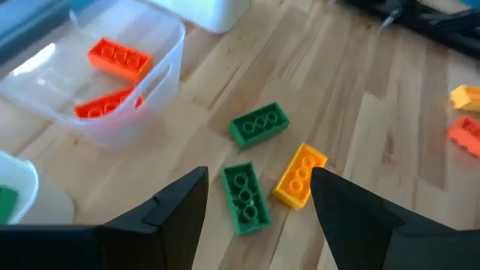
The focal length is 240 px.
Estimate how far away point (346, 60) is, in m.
0.383
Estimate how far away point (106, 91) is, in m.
0.284
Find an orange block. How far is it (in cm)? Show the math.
Position in the image: (301, 175)
Endpoints: (285, 204), (317, 150)
Apparent size = sqrt((317 - 285)^2 + (204 - 150)^2) = 63 px
Physical size ≈ 6.9 cm
Depth = focal length * physical size / apparent size = 240 * 6.9 / 63 = 26.3 cm
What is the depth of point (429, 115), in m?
0.357
